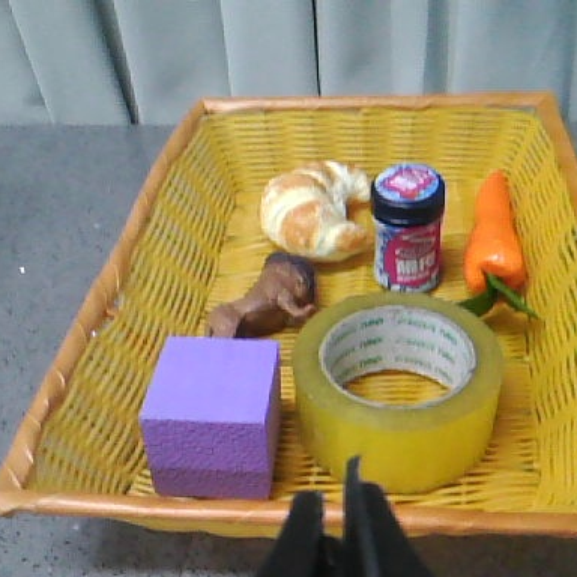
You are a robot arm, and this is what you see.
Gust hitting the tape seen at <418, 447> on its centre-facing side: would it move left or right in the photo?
right
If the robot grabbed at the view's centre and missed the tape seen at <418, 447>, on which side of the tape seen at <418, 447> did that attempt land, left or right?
left
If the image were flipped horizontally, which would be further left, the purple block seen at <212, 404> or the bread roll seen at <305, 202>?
the bread roll
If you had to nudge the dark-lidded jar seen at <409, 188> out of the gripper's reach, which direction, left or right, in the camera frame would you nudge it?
right
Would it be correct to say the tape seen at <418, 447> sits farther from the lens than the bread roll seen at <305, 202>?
no
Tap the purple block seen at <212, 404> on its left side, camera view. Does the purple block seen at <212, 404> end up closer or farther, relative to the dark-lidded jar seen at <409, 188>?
closer
